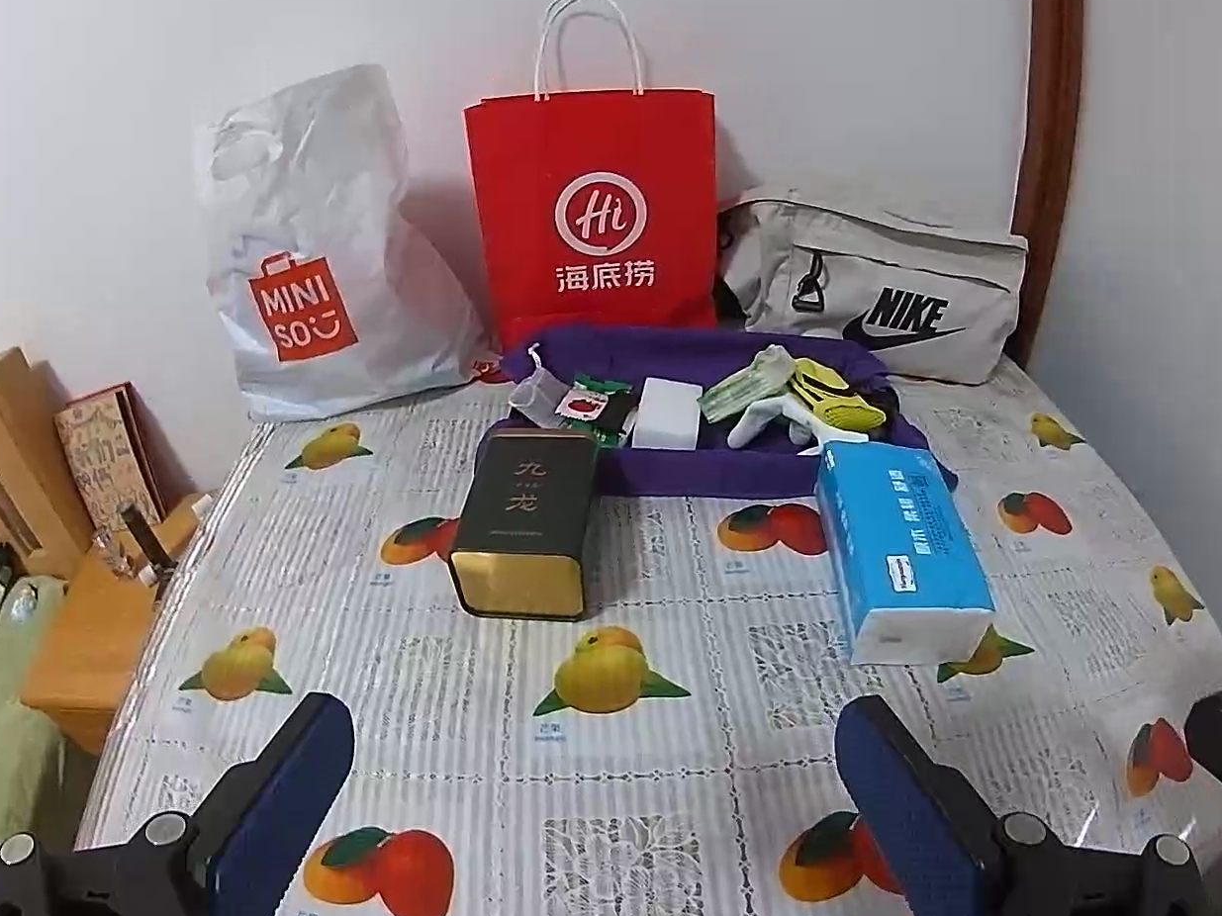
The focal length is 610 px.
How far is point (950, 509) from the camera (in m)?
0.35
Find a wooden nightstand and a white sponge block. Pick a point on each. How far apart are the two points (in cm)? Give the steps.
Wooden nightstand: at (79, 634), depth ≈ 58.9 cm
White sponge block: at (666, 412), depth ≈ 47.8 cm
Gap in the image plane ≈ 78.4 cm
Depth gap = 58.9 − 47.8 = 11.1 cm
Total distance = √(gap in the image plane² + depth gap²) = √(78.4² + 11.1²) = 79.2 cm
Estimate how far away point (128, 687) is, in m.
0.34
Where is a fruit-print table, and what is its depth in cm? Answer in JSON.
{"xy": [586, 792], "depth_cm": 29.7}
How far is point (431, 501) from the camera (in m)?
0.47
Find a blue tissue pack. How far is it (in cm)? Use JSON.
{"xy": [906, 551], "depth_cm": 32.9}
